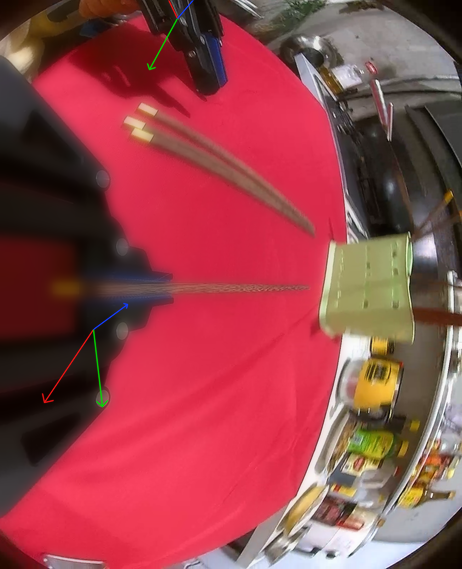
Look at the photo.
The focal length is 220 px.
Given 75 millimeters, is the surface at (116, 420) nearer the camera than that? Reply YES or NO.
NO
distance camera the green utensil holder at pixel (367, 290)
Around 238 millimeters
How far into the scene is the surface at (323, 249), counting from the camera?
Around 296 millimeters
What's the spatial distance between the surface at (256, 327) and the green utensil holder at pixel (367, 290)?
Around 169 millimeters
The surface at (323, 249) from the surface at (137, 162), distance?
Around 273 millimeters
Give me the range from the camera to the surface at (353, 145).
Around 607 millimeters
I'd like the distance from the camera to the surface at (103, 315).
Around 68 millimeters
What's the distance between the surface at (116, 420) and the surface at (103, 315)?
Around 89 millimeters
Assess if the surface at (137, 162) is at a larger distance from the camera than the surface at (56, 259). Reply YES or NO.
YES
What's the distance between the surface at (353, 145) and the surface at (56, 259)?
Around 969 millimeters
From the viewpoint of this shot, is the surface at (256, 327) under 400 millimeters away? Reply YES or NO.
YES
